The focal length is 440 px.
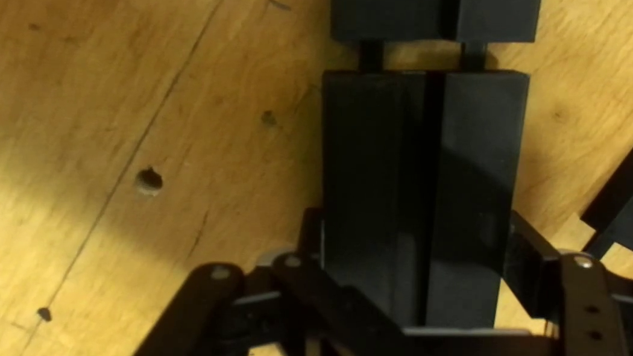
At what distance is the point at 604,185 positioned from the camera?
0.17 metres

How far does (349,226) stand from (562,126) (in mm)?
90

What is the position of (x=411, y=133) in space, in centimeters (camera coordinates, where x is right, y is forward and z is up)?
(3.0, 14.0, 1.4)

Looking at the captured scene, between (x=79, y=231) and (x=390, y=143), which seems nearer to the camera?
(x=390, y=143)

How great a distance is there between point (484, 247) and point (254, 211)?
0.268 ft

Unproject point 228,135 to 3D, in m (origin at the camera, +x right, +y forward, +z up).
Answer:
(-0.031, 0.155, 0.015)

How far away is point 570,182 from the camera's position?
0.552 ft

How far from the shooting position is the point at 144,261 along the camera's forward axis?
16.9 cm

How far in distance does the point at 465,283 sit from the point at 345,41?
0.09 metres

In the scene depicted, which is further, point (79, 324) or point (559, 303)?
point (79, 324)

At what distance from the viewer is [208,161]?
0.16 meters

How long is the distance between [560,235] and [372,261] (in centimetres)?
8.6

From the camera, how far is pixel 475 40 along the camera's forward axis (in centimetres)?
13.0

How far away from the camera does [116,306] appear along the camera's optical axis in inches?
6.90

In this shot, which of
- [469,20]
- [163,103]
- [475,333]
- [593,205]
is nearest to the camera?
[475,333]

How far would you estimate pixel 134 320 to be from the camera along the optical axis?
178 mm

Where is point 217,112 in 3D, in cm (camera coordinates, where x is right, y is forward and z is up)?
(-3.4, 15.2, 2.3)

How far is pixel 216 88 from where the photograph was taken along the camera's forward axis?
150 millimetres

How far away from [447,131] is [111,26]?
0.11 metres

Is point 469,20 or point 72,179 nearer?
point 469,20

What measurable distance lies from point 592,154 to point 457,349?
115mm

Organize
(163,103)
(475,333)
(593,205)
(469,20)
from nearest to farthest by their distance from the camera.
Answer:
(475,333) → (469,20) → (163,103) → (593,205)

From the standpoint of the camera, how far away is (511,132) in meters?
0.13
